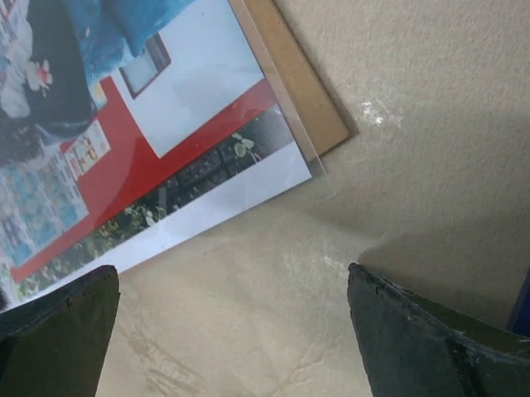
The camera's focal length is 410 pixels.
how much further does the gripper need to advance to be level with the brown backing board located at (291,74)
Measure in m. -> About 0.050 m.
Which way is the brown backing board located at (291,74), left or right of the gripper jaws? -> Looks like right.
